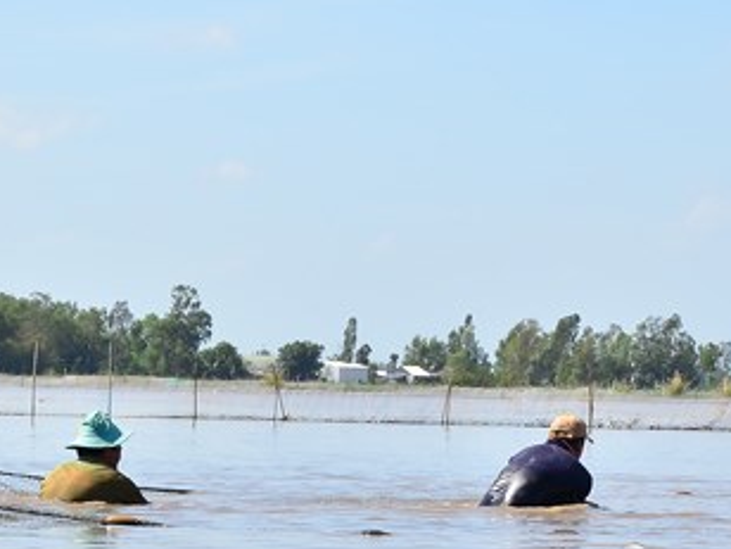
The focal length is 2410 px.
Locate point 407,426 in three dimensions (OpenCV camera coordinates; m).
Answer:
(1.15, 4.22, 66.87)

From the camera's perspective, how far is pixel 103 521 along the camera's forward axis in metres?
15.4

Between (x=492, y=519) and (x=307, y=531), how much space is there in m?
1.62

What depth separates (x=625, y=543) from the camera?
600 inches

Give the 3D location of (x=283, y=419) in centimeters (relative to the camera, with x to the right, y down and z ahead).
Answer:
(-225, 397, 6608)

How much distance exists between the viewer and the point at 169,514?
17516mm

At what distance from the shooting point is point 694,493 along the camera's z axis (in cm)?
2613

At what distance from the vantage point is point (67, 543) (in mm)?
13733

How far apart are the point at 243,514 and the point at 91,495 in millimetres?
1915

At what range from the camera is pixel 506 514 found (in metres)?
17.6

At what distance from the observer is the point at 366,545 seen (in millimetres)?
14726

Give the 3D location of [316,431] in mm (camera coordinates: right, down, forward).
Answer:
(-1166, 3753, 57700)

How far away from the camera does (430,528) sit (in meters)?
16.5

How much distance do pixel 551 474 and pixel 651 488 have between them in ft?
33.4

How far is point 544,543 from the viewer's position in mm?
14944
